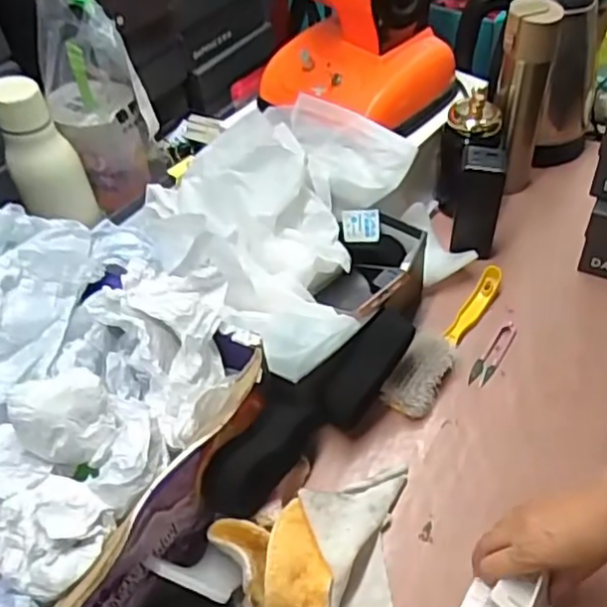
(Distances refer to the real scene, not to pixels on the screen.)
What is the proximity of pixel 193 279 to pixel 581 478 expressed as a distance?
421 millimetres

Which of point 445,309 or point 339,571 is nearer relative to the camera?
point 339,571

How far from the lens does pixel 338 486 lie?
2.092 feet

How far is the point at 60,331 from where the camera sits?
60.5 cm

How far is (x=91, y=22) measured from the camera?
29.35 inches

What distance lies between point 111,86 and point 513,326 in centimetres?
51.6

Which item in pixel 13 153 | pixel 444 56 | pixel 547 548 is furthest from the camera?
pixel 444 56

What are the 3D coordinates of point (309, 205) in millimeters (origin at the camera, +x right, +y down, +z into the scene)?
(15, -104, 779)

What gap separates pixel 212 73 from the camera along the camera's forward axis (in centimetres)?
103.5

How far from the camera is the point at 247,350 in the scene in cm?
58.1

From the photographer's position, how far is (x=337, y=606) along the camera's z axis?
0.54 metres

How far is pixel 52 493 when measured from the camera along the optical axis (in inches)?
19.29

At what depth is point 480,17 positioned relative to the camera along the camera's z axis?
3.113 ft

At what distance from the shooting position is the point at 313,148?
805 millimetres

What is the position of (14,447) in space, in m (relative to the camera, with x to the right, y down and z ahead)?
(-0.210, 0.114, 0.537)

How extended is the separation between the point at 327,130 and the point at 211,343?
0.34 m

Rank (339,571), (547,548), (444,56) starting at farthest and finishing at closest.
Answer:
(444,56) > (339,571) > (547,548)

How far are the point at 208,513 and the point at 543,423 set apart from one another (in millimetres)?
357

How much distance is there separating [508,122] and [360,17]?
0.23 meters

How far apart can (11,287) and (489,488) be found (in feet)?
1.49

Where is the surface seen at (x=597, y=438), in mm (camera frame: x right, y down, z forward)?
(314, 143, 646)

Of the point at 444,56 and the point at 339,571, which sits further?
the point at 444,56
